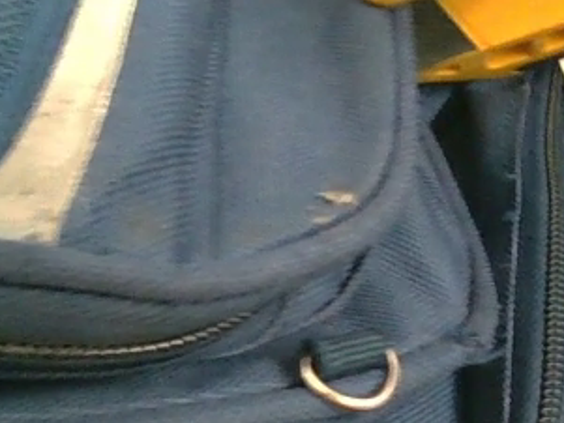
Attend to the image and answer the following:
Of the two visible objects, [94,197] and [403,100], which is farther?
[403,100]

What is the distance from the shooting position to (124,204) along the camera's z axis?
7.9 centimetres

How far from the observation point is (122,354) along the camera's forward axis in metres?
0.075

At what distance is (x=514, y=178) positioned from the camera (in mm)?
139

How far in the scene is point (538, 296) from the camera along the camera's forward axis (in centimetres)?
12.1

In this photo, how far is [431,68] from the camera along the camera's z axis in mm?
148

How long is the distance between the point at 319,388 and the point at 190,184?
0.029 metres

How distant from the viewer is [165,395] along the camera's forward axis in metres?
0.082

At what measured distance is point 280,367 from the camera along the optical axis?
0.090 metres

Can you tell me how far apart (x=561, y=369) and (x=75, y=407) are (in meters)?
0.077

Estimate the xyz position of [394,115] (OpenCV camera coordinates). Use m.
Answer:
(0.016, -0.013, 0.104)

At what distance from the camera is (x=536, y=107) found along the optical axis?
0.148 m

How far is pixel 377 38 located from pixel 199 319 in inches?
2.24

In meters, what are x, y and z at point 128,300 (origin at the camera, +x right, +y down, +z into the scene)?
(-0.015, 0.009, 0.073)

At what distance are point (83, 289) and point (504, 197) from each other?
92mm

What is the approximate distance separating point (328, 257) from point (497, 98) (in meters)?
0.082

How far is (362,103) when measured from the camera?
0.342 ft

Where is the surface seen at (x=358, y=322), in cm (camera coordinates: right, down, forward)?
(1.0, 1.5, 9.7)
